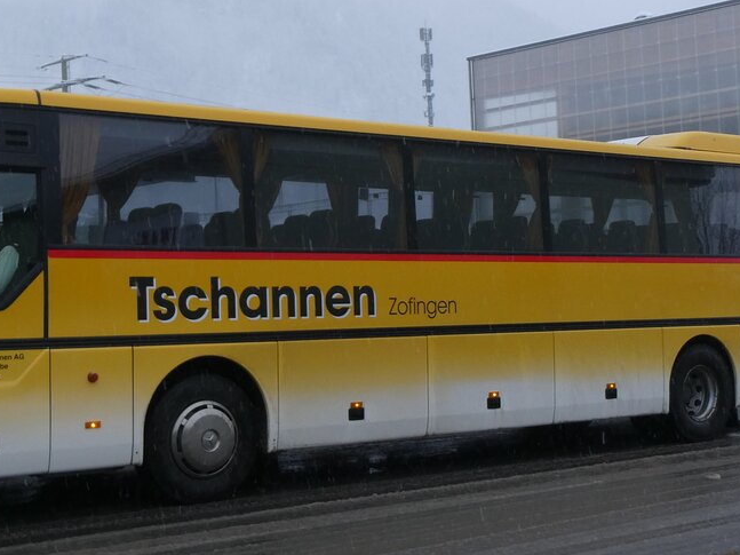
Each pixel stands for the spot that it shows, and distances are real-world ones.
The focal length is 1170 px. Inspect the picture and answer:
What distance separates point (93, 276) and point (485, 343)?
14.4 ft

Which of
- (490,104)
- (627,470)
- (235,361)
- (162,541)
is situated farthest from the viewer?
(490,104)

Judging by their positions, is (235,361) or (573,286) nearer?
(235,361)

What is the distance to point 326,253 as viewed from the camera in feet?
34.8

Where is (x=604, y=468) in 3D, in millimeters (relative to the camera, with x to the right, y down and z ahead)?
(2328, 1904, 12107)

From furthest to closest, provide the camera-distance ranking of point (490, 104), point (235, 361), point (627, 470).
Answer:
point (490, 104) → point (627, 470) → point (235, 361)

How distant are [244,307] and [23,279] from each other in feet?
6.68

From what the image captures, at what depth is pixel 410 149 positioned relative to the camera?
11.5m

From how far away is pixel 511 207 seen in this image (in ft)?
40.3

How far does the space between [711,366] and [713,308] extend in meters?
0.72

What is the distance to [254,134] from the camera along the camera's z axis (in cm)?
1026

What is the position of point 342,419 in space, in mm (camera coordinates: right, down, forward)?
(-255, 1281, 10670)

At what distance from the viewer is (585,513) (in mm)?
9456

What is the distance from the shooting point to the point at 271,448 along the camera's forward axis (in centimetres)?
1017

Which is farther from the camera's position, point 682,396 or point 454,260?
point 682,396

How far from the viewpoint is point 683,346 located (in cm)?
1394

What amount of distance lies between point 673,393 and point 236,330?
20.1 ft

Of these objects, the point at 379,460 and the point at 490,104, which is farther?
the point at 490,104

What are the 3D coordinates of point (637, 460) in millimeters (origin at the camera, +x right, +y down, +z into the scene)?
(2787, 1911, 12721)

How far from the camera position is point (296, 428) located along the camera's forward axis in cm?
1033

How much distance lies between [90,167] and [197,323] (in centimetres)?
158

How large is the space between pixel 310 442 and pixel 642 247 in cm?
506

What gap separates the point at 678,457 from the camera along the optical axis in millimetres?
12893
